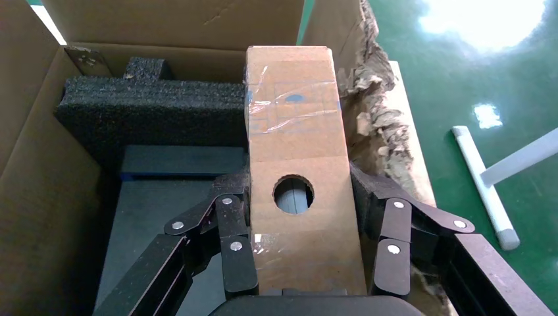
Prompt: Which is at a greater distance from the camera, the surface at (x=52, y=253) or the box seen at (x=299, y=171)?
Response: surface at (x=52, y=253)

Prompt: depth from camera for the surface at (x=34, y=91)
[centimeters] Digits only.
Response: 28.2

Prompt: Is the surface at (x=47, y=273) or the surface at (x=76, y=210) the nearer one?
Response: surface at (x=47, y=273)

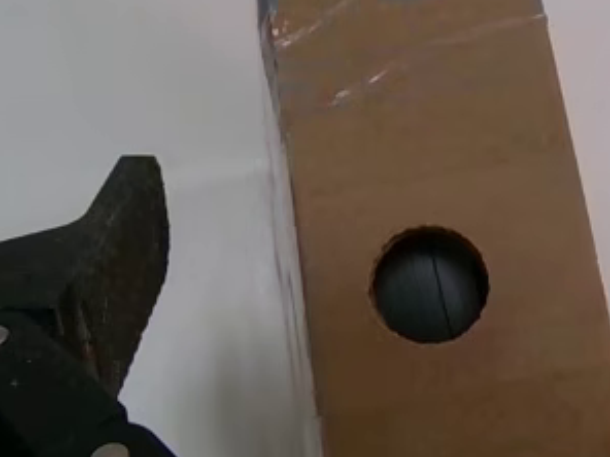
Prompt: Which is at a greater distance from the camera, the box seen at (x=427, y=190) or the surface at (x=600, y=124)?
Response: surface at (x=600, y=124)

Prompt: depth from camera for the surface at (x=104, y=313)
[centimeters] Digits only.
Response: 12.4

Prompt: Is the surface at (x=235, y=50) or the surface at (x=501, y=239) the nearer one?
Response: surface at (x=501, y=239)

